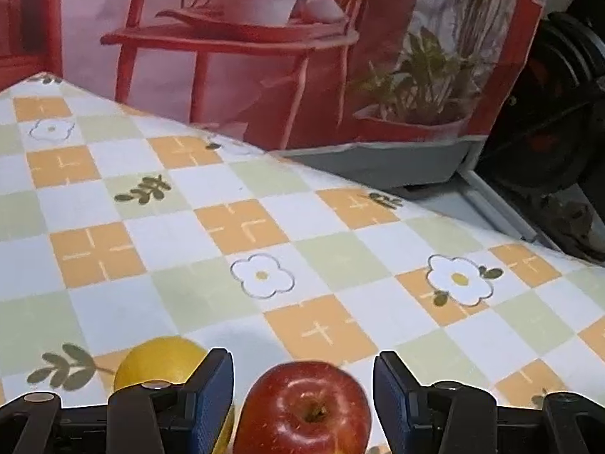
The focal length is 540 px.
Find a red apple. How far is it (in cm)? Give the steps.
Location: (304, 419)
Edge pixels: (240, 414), (366, 446)
Apparent span = √((366 − 240)² + (446 − 414)²) = 130 px
True span ≈ 5.8 cm
Distance = focal length × true span ÷ apparent span = 540 × 5.8 ÷ 130 = 24.1 cm
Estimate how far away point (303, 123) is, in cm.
101.0
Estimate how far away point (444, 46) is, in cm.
104.6
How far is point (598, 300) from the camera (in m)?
0.426
